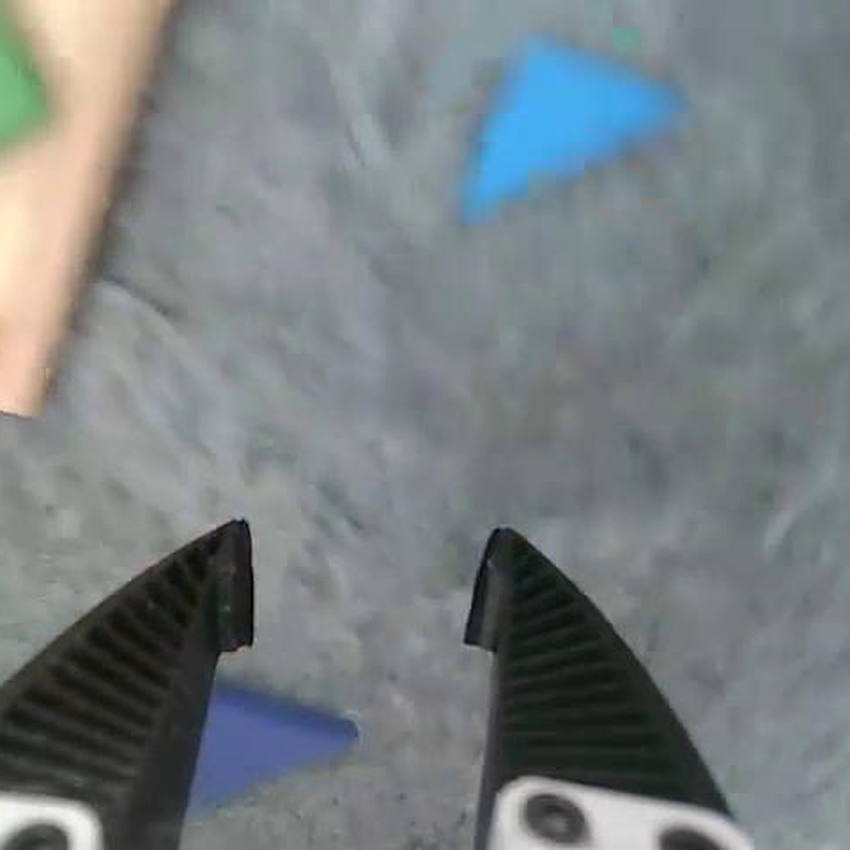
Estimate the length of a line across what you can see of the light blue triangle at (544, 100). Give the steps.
Actual span ≈ 2.8 cm
Edges: (519, 45), (578, 172)
Span in the image = √((578 - 519)² + (172 - 45)²) = 140 px
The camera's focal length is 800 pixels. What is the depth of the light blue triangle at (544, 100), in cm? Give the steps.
Distance from the camera = focal length · actual span / span in the image = 800 · 2.8 / 140 = 16.0 cm
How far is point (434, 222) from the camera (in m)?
0.169
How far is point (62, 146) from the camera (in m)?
0.155
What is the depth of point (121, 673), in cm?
9.4
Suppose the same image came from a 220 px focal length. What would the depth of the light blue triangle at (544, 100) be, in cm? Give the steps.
Distance from the camera = focal length · actual span / span in the image = 220 · 2.8 / 140 = 4.4 cm
